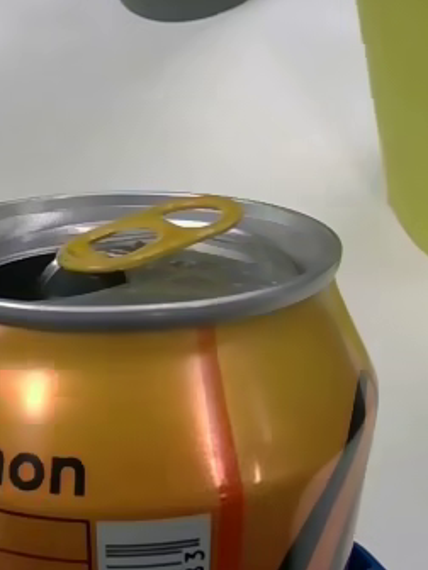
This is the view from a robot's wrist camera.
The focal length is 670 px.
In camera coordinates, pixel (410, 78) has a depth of 28.4 cm.
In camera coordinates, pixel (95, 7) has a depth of 59.4 cm.
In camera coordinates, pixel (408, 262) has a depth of 40.5 cm.
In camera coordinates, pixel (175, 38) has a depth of 54.8 cm.
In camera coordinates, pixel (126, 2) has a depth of 57.1 cm.
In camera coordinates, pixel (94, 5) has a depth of 59.5 cm.
